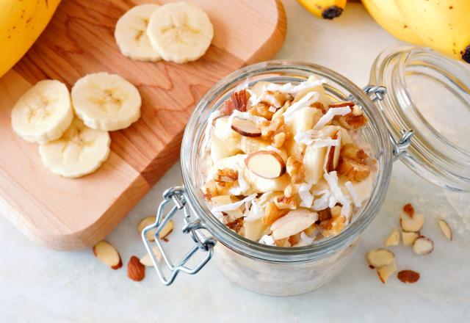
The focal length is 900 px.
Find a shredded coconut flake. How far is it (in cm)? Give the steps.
Pixel: (294, 87)
Opposite edges: (266, 89), (325, 82)
Size in pixels = sqrt((325 - 266)^2 + (89 - 82)^2) = 59 px
Physical size ≈ 2.5 cm
Depth = focal length * physical size / size in pixels = 900 * 2.5 / 59 = 38.1 cm
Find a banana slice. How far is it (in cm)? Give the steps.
Pixel: (76, 150)
Opposite edges: (42, 162), (110, 139)
Size in pixels = sqrt((110 - 42)^2 + (162 - 139)^2) = 72 px
Physical size ≈ 3.6 cm
Depth = focal length * physical size / size in pixels = 900 * 3.6 / 72 = 45.0 cm
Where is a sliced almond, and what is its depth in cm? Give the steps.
Pixel: (334, 153)
Opposite edges: (330, 171), (340, 129)
Size in pixels = sqrt((340 - 330)^2 + (171 - 129)^2) = 43 px
Physical size ≈ 1.7 cm
Depth = focal length * physical size / size in pixels = 900 * 1.7 / 43 = 35.6 cm
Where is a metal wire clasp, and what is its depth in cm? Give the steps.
Pixel: (187, 229)
Opposite edges: (170, 284), (173, 187)
Size in pixels = sqrt((173 - 170)^2 + (284 - 187)^2) = 97 px
Physical size ≈ 4.2 cm
Depth = focal length * physical size / size in pixels = 900 * 4.2 / 97 = 39.0 cm
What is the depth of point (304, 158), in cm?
36.0
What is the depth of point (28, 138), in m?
0.454
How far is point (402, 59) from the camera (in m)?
0.442
